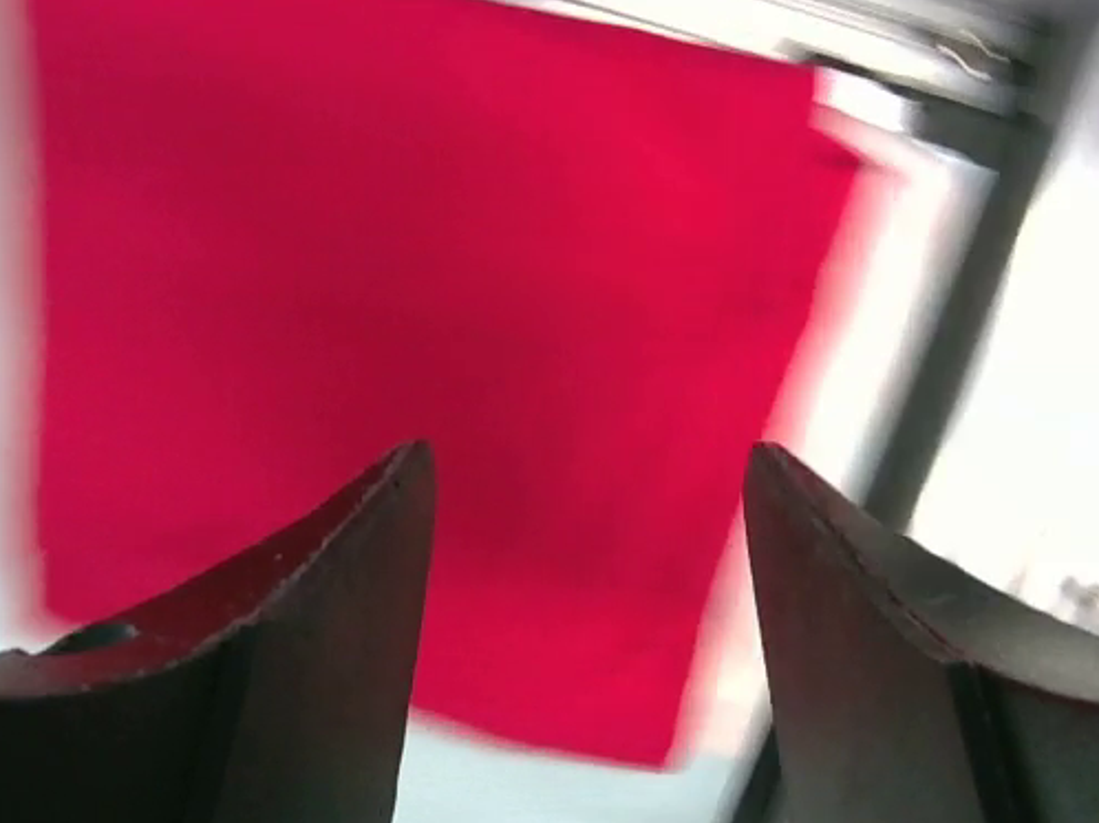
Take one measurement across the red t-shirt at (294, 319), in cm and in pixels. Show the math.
Real span: about 24.5 cm
Opposite edges: (41, 259), (764, 432)
Span in the image = sqrt((764 - 41)^2 + (432 - 259)^2) = 743 px
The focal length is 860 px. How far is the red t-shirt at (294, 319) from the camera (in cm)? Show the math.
Depth = focal length * real span / span in the image = 860 * 24.5 / 743 = 28.4 cm
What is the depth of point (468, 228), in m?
0.280
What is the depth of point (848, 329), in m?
0.297
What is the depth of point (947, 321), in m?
0.309
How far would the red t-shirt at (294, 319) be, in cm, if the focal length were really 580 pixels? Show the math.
Depth = focal length * real span / span in the image = 580 * 24.5 / 743 = 19.1 cm
